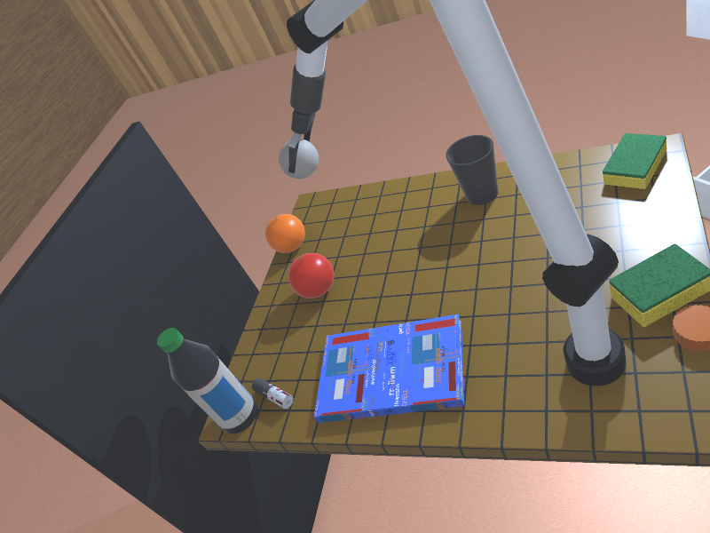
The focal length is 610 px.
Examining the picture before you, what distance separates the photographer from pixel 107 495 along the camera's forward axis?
6.651ft

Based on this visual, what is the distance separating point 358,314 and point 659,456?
45.9cm

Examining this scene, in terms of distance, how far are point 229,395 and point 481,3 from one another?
0.587 m

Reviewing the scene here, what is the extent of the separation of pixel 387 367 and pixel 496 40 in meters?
0.474

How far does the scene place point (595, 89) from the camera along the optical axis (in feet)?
8.511

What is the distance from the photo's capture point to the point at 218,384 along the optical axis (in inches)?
32.10

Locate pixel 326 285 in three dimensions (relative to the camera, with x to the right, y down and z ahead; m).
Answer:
(-0.046, 0.031, 0.980)

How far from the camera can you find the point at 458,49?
0.511m

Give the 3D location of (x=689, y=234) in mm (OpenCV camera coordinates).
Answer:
(455, -43, 829)

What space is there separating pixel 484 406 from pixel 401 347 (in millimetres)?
147

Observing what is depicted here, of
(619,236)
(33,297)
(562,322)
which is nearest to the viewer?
(562,322)

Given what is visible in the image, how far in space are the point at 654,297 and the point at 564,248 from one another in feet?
0.713

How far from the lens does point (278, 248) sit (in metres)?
1.094

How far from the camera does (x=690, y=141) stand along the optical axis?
85.79 inches

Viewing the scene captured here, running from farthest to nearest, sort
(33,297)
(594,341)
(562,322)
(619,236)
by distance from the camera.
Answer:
(33,297), (619,236), (562,322), (594,341)

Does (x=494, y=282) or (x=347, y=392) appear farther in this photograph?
(x=494, y=282)

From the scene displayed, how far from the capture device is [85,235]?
3.481ft

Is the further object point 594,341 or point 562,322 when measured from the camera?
point 562,322

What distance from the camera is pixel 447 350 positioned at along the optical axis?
82.3 centimetres

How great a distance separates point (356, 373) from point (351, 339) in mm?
64

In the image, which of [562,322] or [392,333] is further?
[392,333]

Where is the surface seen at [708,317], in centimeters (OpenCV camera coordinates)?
(41.5, 6.0, 71.4)

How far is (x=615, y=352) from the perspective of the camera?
709mm
